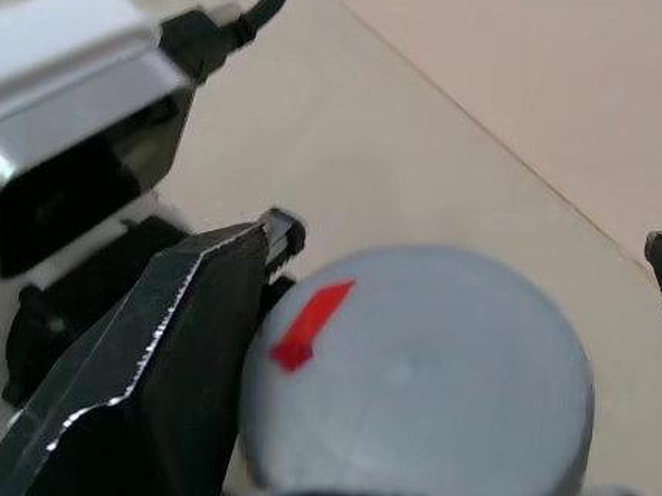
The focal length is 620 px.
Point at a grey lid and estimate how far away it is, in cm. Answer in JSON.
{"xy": [420, 380], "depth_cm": 8.0}
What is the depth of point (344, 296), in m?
0.088
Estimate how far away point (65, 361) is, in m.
0.061
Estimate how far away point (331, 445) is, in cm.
7.5
